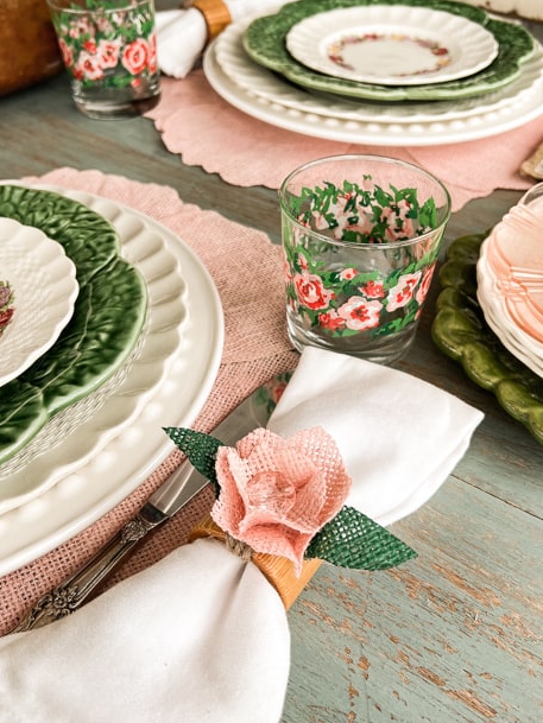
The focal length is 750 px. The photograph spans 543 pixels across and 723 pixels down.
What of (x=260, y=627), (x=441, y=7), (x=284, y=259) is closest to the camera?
(x=260, y=627)

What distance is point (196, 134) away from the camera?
750 millimetres

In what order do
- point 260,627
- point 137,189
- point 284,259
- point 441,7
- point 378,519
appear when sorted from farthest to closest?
point 441,7, point 137,189, point 284,259, point 378,519, point 260,627

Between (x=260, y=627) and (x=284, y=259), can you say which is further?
(x=284, y=259)

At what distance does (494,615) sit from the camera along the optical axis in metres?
0.36

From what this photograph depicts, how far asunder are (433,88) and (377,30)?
201mm

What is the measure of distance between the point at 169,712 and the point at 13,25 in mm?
664

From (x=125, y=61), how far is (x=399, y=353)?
0.46 metres

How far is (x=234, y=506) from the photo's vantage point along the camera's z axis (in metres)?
0.33

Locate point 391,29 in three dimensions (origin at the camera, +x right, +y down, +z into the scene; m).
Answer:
(0.14, -0.38, 0.84)

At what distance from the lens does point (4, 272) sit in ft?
1.52

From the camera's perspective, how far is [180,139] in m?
0.74

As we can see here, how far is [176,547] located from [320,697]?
0.10m

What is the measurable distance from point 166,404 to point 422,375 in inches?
6.7

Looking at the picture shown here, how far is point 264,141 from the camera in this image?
0.74 m

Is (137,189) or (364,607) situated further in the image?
(137,189)

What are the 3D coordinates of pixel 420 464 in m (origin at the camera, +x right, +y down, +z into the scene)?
(0.08, 0.05, 0.40)

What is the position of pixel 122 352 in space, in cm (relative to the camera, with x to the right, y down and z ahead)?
(-8, 0, 39)

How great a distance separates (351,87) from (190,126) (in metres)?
0.18

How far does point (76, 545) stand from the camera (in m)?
0.38

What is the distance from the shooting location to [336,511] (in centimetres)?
33

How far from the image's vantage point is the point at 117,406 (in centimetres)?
40
